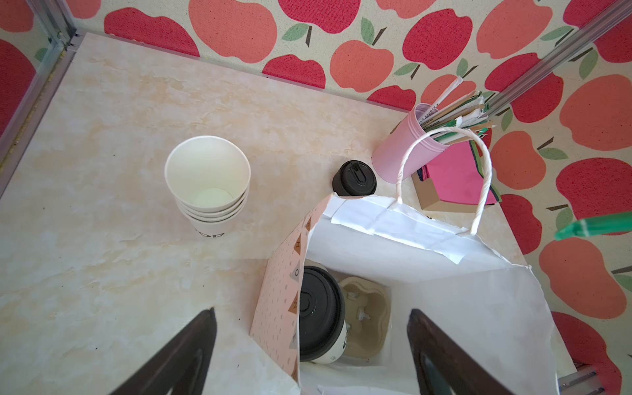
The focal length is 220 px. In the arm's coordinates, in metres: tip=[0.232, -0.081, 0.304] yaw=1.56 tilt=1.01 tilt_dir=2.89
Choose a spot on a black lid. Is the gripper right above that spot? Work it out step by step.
Black lid: at (320, 318)
Where the gripper would land: (243, 320)
Error right in the image ~ 0.053 m
Error up in the image ~ 0.001 m
Image right, in the arm's axes = (cos(yaw), sin(yaw)) = (cos(1.56), sin(1.56)) = (0.011, 1.000)
Image up, in the arm's axes = (-sin(yaw), cos(yaw)) = (-1.000, 0.011)
Move = error right * image right + error up * image up = 0.053 * (0.011, 1.000) + 0.001 * (-1.000, 0.011) = (0.000, 0.053) m
New position = tip + move = (0.232, -0.081) + (0.000, 0.053) = (0.232, -0.028) m
Distance to move = sqrt(0.000**2 + 0.053**2) = 0.053 m
Lined up (within 0.02 m)? 0.053 >= 0.02, so no
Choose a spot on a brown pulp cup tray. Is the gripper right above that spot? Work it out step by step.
Brown pulp cup tray: at (367, 315)
Where the gripper would land: (243, 320)
Error right in the image ~ 0.202 m
Error up in the image ~ 0.006 m
Image right, in the arm's axes = (cos(yaw), sin(yaw)) = (cos(1.56), sin(1.56)) = (0.011, 1.000)
Image up, in the arm's axes = (-sin(yaw), cos(yaw)) = (-1.000, 0.011)
Move = error right * image right + error up * image up = 0.202 * (0.011, 1.000) + 0.006 * (-1.000, 0.011) = (-0.004, 0.202) m
New position = tip + move = (0.232, -0.081) + (-0.004, 0.202) = (0.228, 0.121) m
Distance to move = sqrt((-0.004)**2 + 0.202**2) = 0.202 m
Lined up (within 0.02 m)? 0.202 >= 0.02, so no
